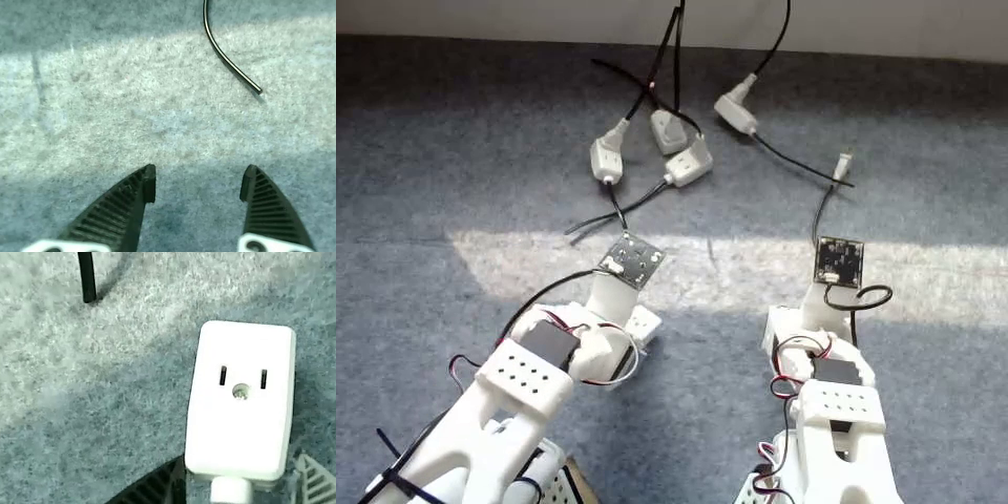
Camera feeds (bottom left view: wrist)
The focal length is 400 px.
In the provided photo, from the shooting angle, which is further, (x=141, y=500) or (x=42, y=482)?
(x=42, y=482)

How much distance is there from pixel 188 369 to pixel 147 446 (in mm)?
31

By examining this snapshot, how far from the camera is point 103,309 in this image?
0.149 m

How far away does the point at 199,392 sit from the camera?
0.396ft

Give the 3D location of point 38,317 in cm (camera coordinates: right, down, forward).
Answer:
(-4.5, -2.1, 15.2)

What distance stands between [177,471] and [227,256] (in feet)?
0.255

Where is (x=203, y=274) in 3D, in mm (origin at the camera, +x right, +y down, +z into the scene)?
(13, -36, 147)

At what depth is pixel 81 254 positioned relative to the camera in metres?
0.139

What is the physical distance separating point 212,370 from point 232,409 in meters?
0.014

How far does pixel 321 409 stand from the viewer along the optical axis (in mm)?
141

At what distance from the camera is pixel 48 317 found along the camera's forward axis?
5.97 inches

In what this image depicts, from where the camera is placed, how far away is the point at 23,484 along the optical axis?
153 mm

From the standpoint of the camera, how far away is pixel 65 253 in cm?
15.2

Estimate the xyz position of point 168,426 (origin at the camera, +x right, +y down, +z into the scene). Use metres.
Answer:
(0.000, 0.017, 0.145)

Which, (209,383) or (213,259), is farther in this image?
(213,259)

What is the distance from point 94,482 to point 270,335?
8.2cm

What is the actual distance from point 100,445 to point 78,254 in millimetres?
65

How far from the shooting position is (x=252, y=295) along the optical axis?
14.4cm

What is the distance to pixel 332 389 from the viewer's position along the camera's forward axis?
0.141 m

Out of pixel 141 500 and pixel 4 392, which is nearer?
pixel 141 500

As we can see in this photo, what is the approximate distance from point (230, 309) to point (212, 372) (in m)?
0.033
